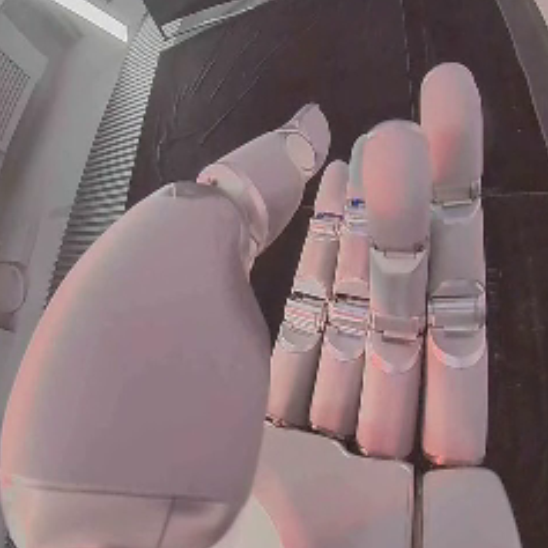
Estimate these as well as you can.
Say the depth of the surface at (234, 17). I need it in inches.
43.4 inches.
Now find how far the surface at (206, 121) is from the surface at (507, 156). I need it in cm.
91.1 centimetres.
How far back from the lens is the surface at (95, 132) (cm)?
147.7 centimetres.
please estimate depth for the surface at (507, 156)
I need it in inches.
22.5 inches.
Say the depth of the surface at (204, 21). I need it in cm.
120.5 centimetres.
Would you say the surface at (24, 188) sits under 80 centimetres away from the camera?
No.
